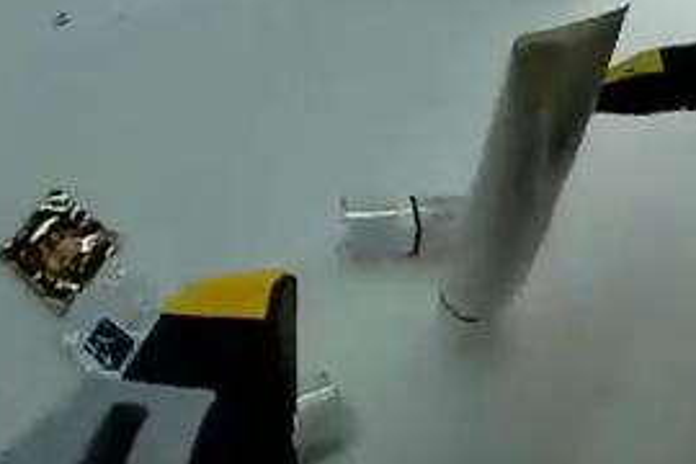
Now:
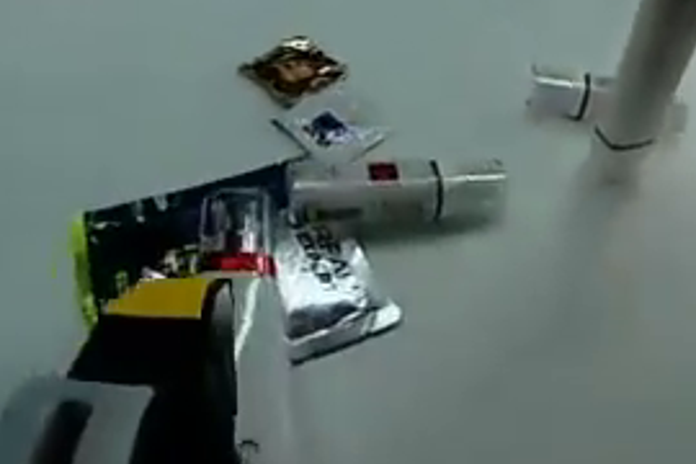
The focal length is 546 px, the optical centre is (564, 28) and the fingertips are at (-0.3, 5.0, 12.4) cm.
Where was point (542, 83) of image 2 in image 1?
[357, 219]
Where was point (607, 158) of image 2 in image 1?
[457, 331]
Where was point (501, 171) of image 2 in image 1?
[328, 382]
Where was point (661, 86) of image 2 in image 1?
[514, 252]
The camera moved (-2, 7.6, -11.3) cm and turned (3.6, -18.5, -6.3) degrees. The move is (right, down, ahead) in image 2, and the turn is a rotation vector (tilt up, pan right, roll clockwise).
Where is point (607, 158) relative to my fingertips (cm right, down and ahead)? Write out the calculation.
Match in image 1: (457, 331)
Lens distortion: too large to triangulate
Depth by eye ≈ 34.4 cm
Right of the camera = (x - centre x) · depth / focal length = (607 - 564) · 34.4 / 546 = 2.7 cm
Down from the camera = (y - centre y) · depth / focal length = (158 - 28) · 34.4 / 546 = 8.2 cm
From the fingertips = (right, down, depth) - fingertips = (2.7, 8.2, 34.4) - (-0.3, 5.0, 12.4) = (3.0, 3.2, 22.0) cm
Between the fingers? no
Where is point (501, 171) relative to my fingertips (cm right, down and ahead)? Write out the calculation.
Match in image 1: (328, 382)
Lens distortion: too large to triangulate
Depth by eye ≈ 30.3 cm
Right of the camera ≈ -3.6 cm
Down from the camera ≈ 8.1 cm
From the fingertips = (right, down, depth) - fingertips = (-3.6, 8.1, 30.3) - (-0.3, 5.0, 12.4) = (-3.3, 3.1, 17.9) cm
Between the fingers? no
